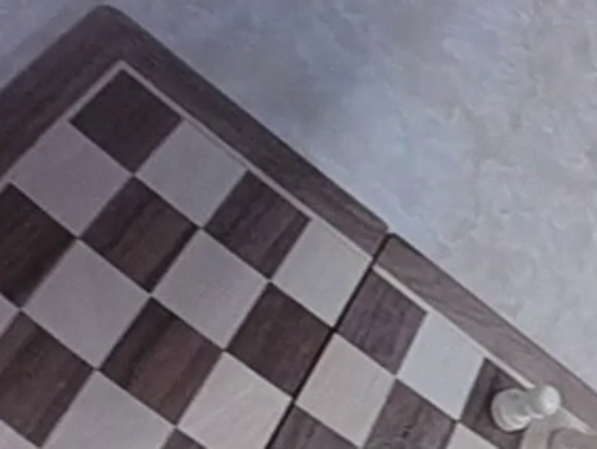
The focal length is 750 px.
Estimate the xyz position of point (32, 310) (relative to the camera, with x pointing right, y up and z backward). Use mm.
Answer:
(-83, -26, -223)

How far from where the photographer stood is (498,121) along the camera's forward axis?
0.377m

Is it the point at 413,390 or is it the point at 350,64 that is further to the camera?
the point at 350,64

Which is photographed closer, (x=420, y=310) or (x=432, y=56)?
(x=420, y=310)

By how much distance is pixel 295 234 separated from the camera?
0.271m

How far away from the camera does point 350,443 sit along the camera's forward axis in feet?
0.808

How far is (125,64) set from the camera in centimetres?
27.0

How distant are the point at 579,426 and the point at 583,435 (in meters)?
0.019

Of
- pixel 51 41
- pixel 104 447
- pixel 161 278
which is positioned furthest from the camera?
pixel 51 41

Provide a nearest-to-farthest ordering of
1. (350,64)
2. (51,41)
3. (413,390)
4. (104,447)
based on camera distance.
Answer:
(104,447), (413,390), (51,41), (350,64)

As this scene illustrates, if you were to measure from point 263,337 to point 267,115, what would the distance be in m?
0.109

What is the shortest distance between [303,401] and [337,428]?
0.049 feet

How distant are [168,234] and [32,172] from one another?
51 mm

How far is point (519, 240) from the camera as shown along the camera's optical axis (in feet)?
1.153

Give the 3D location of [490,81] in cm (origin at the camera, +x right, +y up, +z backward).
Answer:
(10.1, 7.7, -38.8)

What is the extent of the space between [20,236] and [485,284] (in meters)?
0.203

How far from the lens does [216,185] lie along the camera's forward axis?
26.5 centimetres

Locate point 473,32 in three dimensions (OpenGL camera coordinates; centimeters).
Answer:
(9.4, 10.7, -39.7)

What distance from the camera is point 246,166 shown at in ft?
0.896

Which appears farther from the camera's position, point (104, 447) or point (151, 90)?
point (151, 90)

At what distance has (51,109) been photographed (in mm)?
252

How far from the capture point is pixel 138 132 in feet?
0.857

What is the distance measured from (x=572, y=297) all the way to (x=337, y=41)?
17.1cm
